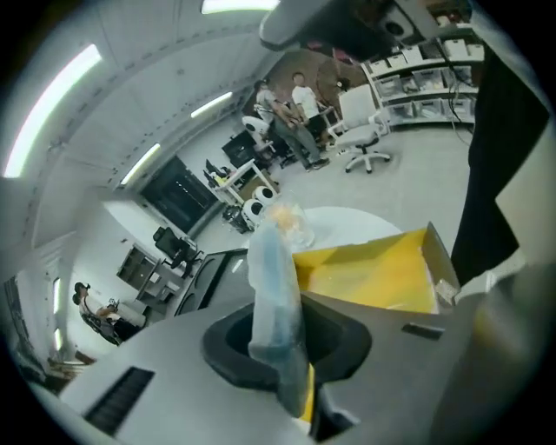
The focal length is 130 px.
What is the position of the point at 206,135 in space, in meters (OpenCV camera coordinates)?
(-2.523, -3.032, 3.653)

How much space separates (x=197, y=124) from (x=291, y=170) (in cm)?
327.1

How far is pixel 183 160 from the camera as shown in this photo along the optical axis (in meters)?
3.530

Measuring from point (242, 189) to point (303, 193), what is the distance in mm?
913

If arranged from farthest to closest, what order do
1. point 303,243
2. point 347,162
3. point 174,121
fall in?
1. point 174,121
2. point 347,162
3. point 303,243

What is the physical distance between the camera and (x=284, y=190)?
7.684 feet

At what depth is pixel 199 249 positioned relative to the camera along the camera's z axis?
9.898ft

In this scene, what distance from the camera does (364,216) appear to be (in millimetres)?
249

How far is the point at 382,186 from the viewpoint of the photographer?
3.554 ft

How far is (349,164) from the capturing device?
1525 millimetres

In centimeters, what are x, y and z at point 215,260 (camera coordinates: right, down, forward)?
(-14.4, 8.2, 26.7)

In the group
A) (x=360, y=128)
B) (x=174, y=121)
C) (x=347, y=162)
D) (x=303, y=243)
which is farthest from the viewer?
(x=174, y=121)

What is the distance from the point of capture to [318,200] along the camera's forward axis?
1.576 m

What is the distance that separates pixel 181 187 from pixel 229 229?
2983 millimetres

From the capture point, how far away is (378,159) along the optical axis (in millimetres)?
1352

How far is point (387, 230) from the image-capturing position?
0.202 meters

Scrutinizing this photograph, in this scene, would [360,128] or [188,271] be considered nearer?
[360,128]

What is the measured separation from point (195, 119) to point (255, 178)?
10.261 feet

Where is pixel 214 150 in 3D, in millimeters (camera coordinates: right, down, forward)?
(-2276, -2517, 3927)

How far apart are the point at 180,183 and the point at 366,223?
5229 millimetres

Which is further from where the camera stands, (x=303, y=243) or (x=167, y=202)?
(x=167, y=202)

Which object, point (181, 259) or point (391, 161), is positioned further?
point (181, 259)

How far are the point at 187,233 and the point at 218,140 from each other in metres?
3.556
